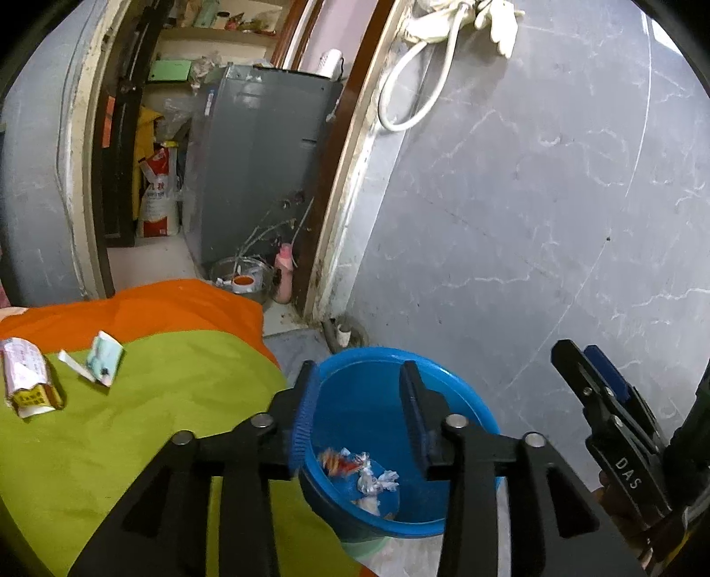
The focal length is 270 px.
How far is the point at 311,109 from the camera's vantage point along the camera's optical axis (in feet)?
2.718

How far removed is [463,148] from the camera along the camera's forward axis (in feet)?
1.803

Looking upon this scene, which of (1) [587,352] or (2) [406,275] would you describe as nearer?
(1) [587,352]

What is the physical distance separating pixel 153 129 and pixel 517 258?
1.625 metres

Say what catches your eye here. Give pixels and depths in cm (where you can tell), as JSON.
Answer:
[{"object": "torn white carton", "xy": [29, 384]}, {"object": "pale green wrapper", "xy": [104, 362]}, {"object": "blue bin", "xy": [457, 392], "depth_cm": 36.7}, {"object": "grey floor", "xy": [292, 344], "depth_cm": 90.2}]

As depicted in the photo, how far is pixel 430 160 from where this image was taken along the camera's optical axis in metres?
0.634

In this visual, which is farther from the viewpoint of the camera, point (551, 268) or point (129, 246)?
point (129, 246)

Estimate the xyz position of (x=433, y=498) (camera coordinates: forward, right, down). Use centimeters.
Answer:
(32.1, 11.7, 30.3)

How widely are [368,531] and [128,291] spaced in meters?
0.332

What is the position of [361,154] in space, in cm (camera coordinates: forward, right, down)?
(67.0, 1.3, -39.5)

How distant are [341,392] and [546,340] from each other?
0.434 metres

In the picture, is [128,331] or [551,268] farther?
[551,268]

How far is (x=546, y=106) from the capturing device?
1.175 ft

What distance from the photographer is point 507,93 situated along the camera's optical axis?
41.4 centimetres

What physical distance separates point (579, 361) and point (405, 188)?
2.280 feet

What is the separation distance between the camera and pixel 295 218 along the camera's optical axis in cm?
100.8

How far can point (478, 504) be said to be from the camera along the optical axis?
0.046 metres

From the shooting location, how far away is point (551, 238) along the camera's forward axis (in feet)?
1.429
